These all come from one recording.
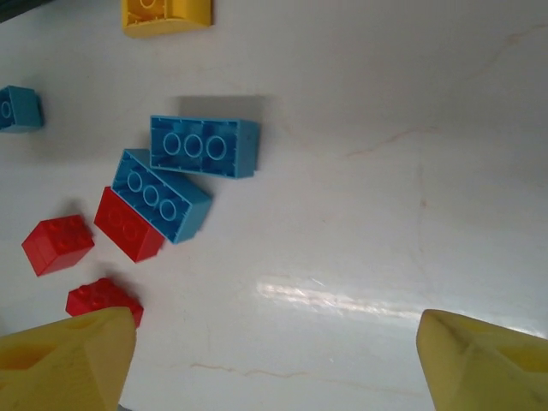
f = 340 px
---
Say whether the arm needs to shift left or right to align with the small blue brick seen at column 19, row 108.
left
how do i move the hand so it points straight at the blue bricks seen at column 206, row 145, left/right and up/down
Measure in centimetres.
left by 3.9 cm / up by 1.8 cm
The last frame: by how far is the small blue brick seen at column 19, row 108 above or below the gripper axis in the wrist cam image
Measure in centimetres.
up by 2.1 cm
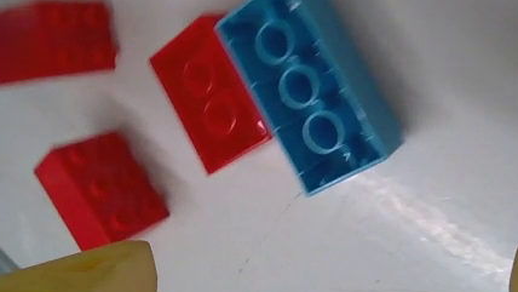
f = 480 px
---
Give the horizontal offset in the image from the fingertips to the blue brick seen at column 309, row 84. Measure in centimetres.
left by 0.8 cm
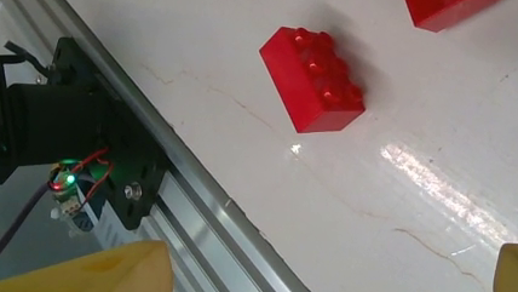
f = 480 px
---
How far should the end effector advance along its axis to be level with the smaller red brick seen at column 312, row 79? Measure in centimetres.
12.6 cm
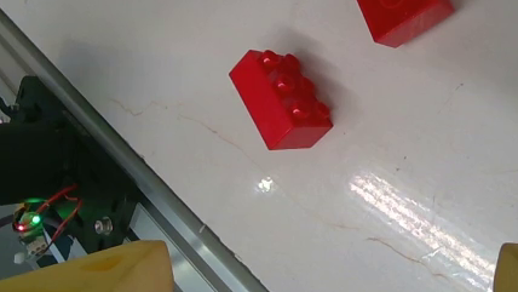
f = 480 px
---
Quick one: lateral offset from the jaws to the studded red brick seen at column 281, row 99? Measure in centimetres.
left by 2.4 cm
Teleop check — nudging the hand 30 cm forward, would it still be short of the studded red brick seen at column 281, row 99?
nope
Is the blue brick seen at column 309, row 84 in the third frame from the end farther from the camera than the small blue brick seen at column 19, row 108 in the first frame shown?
nope
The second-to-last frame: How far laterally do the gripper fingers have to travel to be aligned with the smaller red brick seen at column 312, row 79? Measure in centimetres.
left by 0.9 cm
